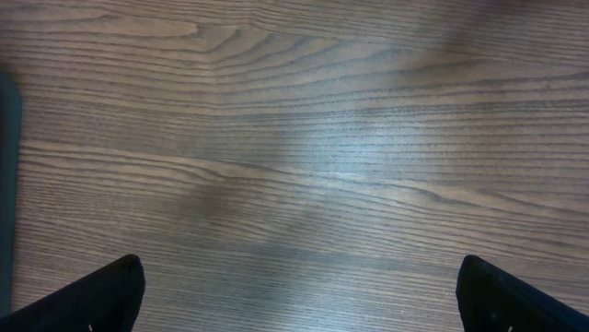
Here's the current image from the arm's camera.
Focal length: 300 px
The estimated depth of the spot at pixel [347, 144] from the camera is 11 inches.
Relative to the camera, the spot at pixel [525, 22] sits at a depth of 11 inches.
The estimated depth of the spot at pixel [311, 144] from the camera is 11 inches.
